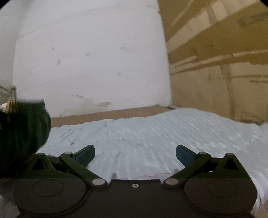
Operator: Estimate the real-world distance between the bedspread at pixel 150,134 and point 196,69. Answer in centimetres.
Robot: 72.3 cm
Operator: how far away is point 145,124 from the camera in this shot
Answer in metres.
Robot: 0.512 m
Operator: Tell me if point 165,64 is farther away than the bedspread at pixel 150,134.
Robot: Yes
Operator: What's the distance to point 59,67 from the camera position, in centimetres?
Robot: 125.3 cm
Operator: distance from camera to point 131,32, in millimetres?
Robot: 1274 mm
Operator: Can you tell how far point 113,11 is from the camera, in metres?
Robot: 1.184 m
